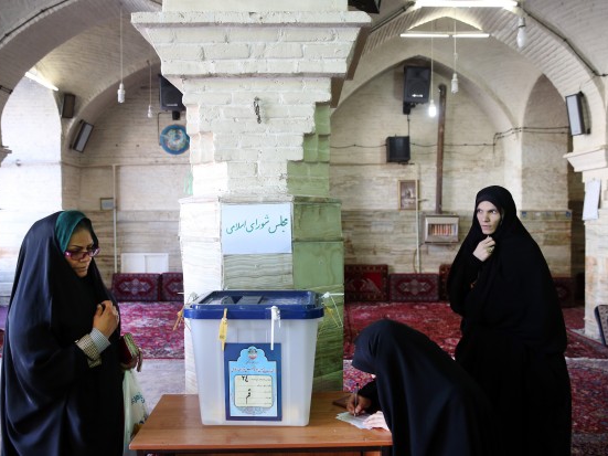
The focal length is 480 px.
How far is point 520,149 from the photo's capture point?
9.03m

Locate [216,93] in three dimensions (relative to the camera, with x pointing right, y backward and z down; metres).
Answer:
(-0.41, -2.27, -0.64)

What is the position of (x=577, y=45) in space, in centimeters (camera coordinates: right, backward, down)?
(357, -619, -237)

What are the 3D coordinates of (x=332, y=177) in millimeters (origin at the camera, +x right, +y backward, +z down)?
(591, -9800, -1042)

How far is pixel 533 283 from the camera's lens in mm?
2477

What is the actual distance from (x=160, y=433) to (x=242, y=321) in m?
0.50

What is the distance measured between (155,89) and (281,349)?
9368mm

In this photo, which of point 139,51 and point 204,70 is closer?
point 204,70

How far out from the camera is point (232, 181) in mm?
2270

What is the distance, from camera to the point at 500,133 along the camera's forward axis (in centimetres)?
965

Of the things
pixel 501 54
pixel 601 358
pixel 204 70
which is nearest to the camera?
pixel 204 70

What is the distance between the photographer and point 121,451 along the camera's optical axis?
2.09 meters

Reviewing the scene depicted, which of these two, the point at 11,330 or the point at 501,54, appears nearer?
the point at 11,330

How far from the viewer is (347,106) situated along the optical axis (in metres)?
9.72

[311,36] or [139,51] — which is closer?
[311,36]

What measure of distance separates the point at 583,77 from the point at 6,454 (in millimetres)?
7152

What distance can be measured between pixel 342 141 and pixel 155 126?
3936 millimetres

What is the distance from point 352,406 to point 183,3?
1.92 metres

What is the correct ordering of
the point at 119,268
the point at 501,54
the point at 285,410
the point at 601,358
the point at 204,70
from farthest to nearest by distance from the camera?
the point at 119,268 > the point at 501,54 > the point at 601,358 > the point at 204,70 > the point at 285,410

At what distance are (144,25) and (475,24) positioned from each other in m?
6.21

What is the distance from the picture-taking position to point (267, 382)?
170 cm

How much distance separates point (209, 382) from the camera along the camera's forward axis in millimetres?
1725

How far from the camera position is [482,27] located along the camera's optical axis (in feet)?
22.7
